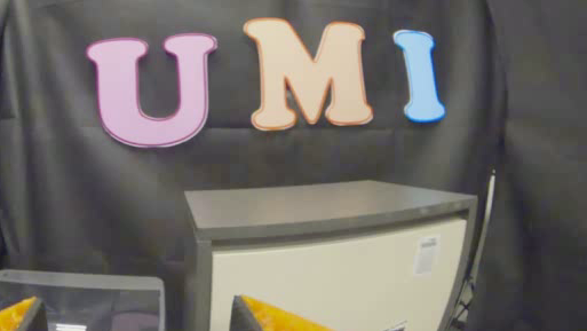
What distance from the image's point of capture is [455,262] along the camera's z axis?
0.526 metres

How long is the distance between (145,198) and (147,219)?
55mm

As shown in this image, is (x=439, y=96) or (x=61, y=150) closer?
(x=61, y=150)

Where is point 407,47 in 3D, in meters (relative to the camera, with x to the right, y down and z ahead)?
(0.361, -0.370, 1.019)

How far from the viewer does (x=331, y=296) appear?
43.6 cm

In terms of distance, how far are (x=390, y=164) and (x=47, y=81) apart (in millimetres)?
894

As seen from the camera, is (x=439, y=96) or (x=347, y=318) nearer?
(x=347, y=318)

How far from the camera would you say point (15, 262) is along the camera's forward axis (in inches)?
27.51

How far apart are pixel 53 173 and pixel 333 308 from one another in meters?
0.674

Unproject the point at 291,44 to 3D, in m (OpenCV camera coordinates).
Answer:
(0.011, -0.334, 0.883)

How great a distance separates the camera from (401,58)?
1.008 metres

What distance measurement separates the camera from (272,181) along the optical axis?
88.4 centimetres

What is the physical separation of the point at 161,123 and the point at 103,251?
373 millimetres

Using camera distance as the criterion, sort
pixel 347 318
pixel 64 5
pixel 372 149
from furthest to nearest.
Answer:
1. pixel 372 149
2. pixel 64 5
3. pixel 347 318

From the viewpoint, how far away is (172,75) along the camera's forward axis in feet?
2.627

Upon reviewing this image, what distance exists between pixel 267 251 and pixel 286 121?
538 mm

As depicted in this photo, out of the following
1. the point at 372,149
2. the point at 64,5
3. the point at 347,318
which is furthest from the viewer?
the point at 372,149

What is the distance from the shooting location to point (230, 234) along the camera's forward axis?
1.261 feet

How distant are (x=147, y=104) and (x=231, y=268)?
561 mm

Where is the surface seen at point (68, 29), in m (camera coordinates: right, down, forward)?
(-0.495, -0.371, 0.697)

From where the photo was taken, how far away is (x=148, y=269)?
80.3 cm

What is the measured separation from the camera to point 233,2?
32.46 inches
